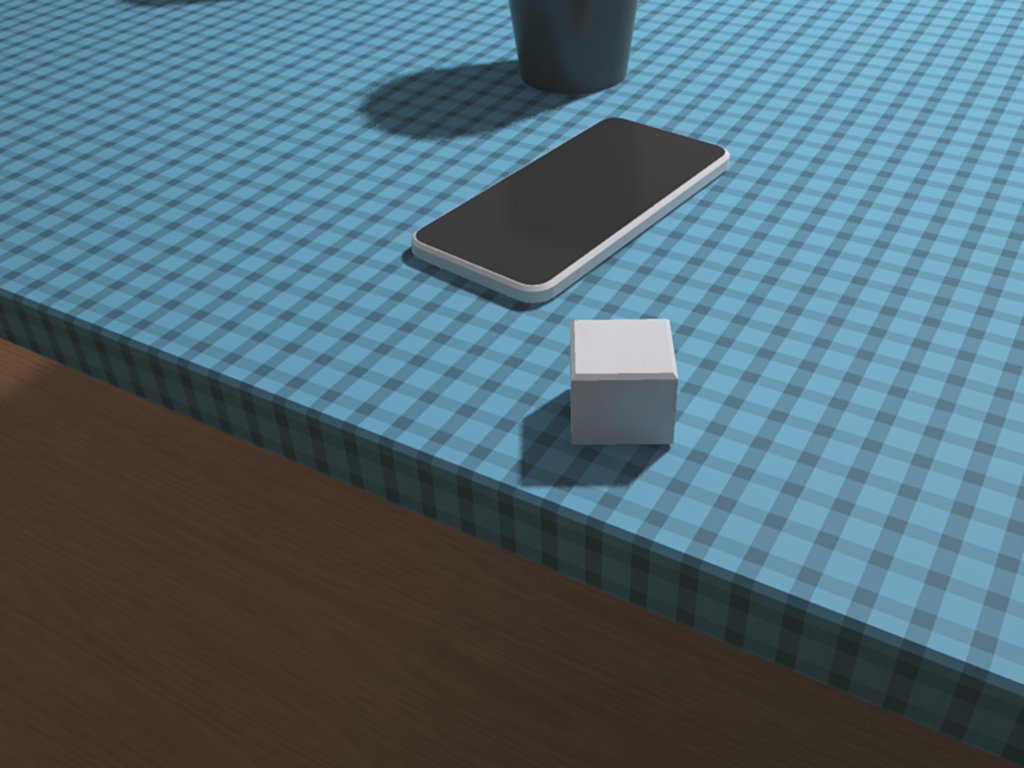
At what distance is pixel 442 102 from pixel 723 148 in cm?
15.7

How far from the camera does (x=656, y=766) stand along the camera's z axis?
0.978 metres

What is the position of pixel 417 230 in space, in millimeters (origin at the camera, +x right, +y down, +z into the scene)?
(-39, -63, 423)

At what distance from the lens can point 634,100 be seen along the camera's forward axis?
1.757 ft

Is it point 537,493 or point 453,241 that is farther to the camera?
point 453,241

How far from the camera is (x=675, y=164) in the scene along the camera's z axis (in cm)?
45.9

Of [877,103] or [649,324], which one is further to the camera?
[877,103]

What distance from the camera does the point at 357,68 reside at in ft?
1.921

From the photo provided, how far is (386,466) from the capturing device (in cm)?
34.0

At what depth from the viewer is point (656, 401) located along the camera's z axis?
12.36 inches

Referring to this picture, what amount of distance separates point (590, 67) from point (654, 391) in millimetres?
278

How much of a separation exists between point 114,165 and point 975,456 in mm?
402

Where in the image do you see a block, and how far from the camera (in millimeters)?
(622, 382), 310 millimeters

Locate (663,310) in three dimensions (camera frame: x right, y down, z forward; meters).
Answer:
(0.056, -0.027, 0.385)

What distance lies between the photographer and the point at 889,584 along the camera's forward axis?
0.915 ft

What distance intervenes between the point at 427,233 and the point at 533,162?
2.94 inches

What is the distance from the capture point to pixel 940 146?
481 millimetres

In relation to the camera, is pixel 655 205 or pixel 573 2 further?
pixel 573 2
